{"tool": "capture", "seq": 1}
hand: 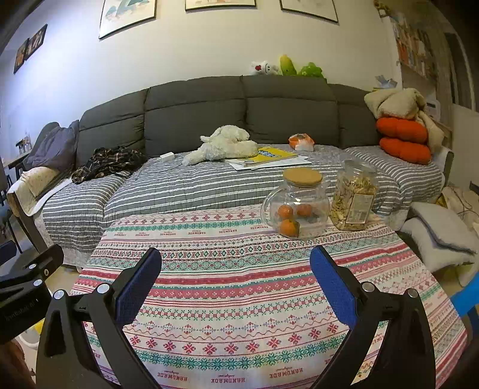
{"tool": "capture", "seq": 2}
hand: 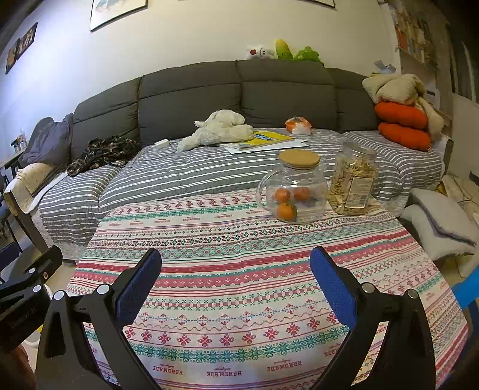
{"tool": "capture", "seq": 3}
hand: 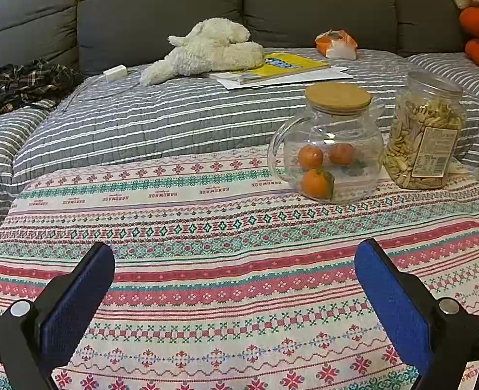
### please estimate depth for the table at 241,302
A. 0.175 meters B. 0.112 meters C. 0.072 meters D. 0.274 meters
D

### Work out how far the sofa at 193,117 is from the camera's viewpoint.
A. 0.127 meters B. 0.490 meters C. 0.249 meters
B

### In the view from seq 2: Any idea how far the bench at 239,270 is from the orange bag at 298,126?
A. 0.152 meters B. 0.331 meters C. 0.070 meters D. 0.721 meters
D

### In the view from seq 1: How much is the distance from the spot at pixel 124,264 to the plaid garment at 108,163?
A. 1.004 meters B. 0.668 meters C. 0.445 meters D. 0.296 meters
B

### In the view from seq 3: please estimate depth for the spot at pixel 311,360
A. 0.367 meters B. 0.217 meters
B

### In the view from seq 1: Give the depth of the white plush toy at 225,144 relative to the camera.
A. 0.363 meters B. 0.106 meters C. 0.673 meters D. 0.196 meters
C

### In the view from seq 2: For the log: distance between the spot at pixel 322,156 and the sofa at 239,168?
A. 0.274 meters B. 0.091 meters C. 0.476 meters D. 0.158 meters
A

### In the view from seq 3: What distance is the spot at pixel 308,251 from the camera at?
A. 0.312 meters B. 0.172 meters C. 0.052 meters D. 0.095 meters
A

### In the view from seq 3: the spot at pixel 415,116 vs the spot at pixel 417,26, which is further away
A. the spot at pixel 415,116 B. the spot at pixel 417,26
B

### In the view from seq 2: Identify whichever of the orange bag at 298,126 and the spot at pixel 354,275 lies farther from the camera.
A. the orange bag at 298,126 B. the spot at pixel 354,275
A

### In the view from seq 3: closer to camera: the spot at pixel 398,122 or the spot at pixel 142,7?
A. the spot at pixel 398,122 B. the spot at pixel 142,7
A

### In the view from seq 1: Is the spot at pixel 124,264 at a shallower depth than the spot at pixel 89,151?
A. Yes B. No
A

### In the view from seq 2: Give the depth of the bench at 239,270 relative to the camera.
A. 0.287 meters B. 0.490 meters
A

